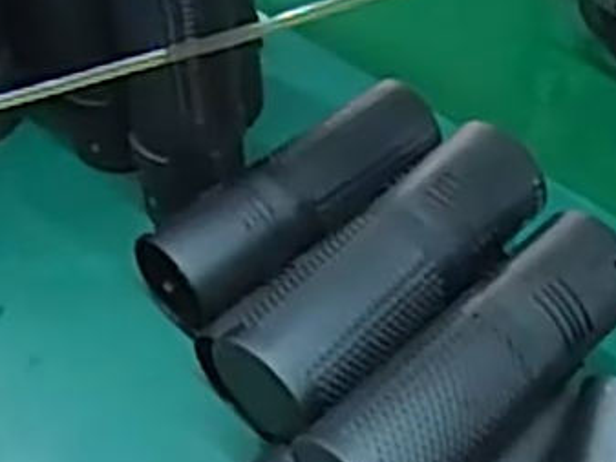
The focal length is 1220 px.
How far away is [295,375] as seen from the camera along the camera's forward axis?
47.7 cm

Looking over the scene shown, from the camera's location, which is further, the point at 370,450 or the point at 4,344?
the point at 4,344

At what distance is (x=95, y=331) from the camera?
0.603 m

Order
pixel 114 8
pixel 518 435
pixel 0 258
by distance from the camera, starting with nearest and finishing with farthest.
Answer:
pixel 518 435, pixel 114 8, pixel 0 258

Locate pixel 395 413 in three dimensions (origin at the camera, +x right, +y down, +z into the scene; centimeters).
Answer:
(3.4, 7.0, 46.5)

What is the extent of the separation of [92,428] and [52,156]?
0.167 meters

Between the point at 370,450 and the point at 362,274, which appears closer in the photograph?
the point at 370,450

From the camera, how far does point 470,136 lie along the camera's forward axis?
549 millimetres

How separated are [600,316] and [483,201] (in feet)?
0.232

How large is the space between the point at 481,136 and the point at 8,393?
0.254 metres

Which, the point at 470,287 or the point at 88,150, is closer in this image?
the point at 470,287

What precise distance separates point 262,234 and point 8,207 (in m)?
0.156

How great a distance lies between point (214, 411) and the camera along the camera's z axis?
0.574 metres

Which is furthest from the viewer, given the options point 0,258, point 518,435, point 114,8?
point 0,258

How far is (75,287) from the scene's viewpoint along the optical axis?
0.618m

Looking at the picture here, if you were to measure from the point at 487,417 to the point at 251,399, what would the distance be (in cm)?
11.3

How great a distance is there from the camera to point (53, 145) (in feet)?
2.203

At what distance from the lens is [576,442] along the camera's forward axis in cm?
48.3

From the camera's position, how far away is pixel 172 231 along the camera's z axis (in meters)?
0.575

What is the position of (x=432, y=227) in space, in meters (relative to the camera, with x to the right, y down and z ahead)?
(0.053, -0.002, 0.518)

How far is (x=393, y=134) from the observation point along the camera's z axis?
2.028ft

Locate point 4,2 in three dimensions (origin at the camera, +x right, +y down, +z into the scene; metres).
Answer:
(-0.152, -0.115, 0.619)
